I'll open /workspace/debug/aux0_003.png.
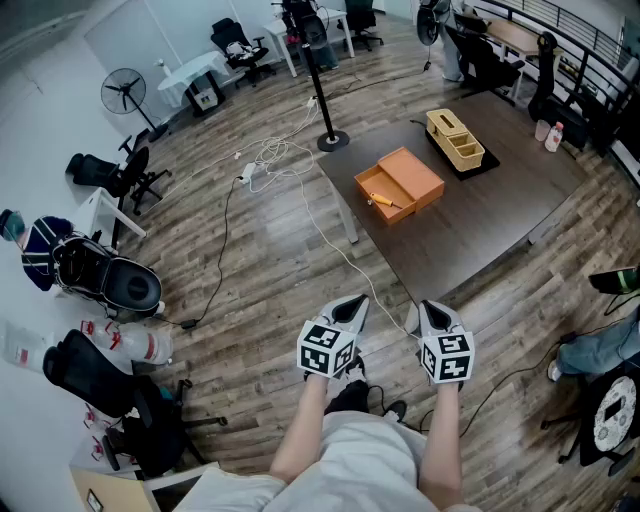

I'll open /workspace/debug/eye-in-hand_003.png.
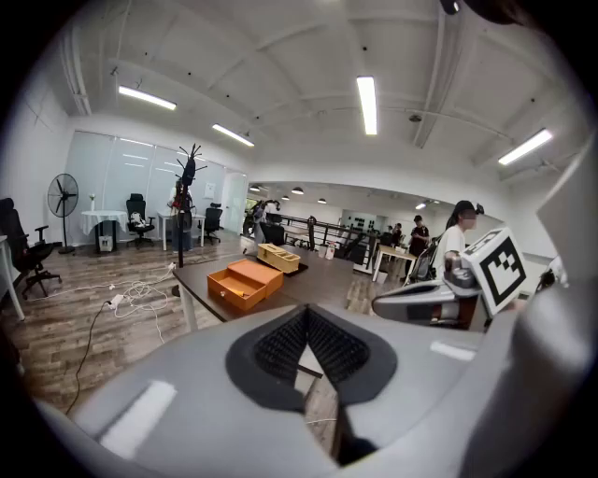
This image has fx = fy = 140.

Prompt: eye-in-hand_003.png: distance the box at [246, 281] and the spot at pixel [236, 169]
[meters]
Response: 4.68 m

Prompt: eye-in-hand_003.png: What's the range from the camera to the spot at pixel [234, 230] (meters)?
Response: 4.87 m

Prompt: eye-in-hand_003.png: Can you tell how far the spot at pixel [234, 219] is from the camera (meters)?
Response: 4.78 m

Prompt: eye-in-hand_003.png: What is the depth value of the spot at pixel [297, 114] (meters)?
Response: 2.46 m

